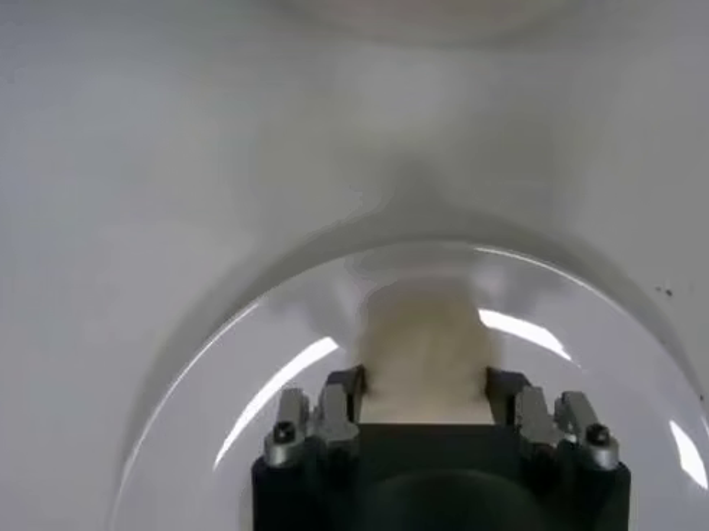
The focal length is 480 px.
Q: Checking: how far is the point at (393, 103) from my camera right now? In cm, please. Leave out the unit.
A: 26.6
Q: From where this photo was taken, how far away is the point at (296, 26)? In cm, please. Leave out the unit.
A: 26.8
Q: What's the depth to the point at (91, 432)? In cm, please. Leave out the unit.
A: 25.6
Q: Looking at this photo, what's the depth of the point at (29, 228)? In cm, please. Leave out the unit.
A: 26.2
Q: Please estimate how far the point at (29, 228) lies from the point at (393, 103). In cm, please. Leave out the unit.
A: 20.1
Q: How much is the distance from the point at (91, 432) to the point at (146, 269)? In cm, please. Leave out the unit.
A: 8.7
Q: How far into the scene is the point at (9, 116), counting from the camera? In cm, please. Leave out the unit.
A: 26.6
